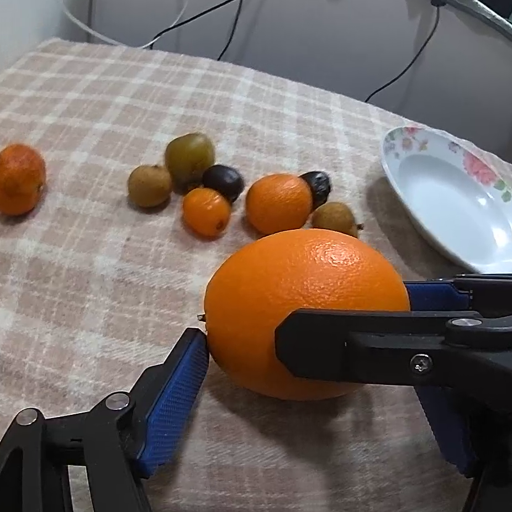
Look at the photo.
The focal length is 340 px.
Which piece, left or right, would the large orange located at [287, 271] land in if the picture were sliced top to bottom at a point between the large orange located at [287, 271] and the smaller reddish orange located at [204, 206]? Right
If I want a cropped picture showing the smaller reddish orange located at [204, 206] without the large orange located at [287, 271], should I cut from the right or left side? Right
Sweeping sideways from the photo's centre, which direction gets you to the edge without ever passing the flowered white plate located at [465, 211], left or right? Left
